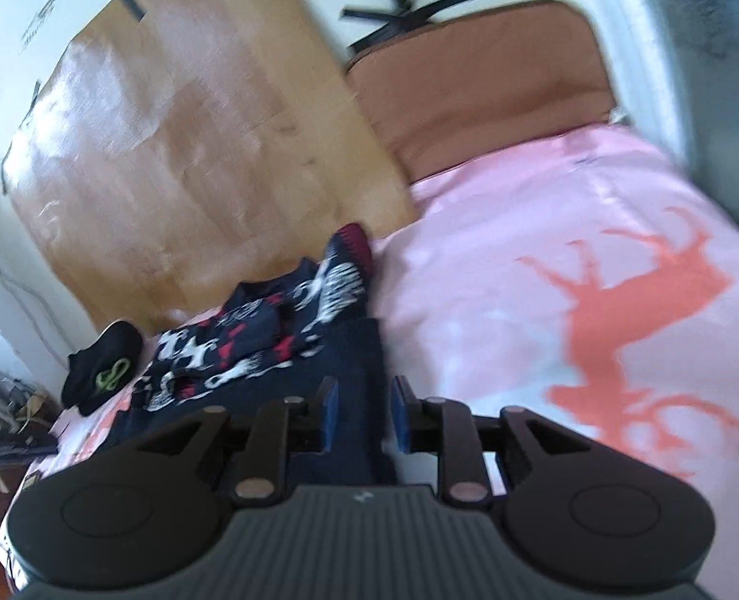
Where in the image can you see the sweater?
(273, 361)

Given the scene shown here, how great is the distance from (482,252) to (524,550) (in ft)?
1.021

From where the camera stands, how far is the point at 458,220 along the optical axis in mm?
400

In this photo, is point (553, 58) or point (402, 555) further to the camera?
point (553, 58)

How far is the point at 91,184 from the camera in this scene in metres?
0.486

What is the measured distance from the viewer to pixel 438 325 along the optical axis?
280 millimetres

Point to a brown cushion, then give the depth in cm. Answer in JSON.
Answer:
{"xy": [481, 81], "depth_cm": 37.1}

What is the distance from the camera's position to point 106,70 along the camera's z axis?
14.47 inches

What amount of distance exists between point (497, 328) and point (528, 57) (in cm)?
35.8

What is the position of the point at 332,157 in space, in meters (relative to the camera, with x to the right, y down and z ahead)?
(-0.049, -0.192, 0.453)

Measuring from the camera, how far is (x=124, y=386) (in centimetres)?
49.3

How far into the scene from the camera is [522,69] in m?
0.355

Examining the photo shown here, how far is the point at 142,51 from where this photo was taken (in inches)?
14.08

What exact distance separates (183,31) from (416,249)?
1.474 feet

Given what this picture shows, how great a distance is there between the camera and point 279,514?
4.9cm

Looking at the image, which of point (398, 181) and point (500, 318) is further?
point (398, 181)

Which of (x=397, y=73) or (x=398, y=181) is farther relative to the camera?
(x=398, y=181)

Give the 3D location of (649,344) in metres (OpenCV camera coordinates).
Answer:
(0.168, 0.026, 0.166)

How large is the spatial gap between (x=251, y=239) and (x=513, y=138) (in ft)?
1.352
